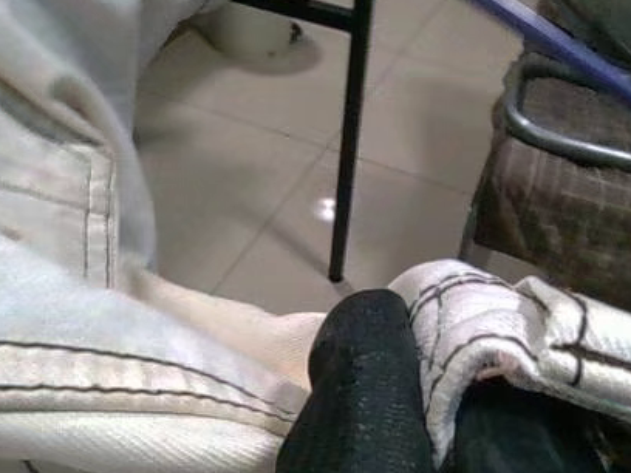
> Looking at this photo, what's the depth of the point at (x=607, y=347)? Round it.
The distance between the lens and the point at (x=607, y=347) is 6 centimeters.
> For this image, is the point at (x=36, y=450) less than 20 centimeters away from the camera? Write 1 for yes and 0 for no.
1
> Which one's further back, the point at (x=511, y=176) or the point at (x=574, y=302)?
Of the two, the point at (x=511, y=176) and the point at (x=574, y=302), the farther is the point at (x=511, y=176).
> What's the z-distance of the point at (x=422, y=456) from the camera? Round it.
From the look of it, the point at (x=422, y=456) is 6 centimeters from the camera.
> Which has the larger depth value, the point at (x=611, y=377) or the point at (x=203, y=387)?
Between the point at (x=611, y=377) and the point at (x=203, y=387), the one lying at greater depth is the point at (x=203, y=387).
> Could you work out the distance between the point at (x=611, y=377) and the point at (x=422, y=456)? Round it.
The straight-line distance between the point at (x=611, y=377) and the point at (x=422, y=456) is 2 centimeters.
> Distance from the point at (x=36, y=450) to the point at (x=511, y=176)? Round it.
The real-world distance between the point at (x=511, y=176) and the point at (x=36, y=450) is approximately 69 centimeters.
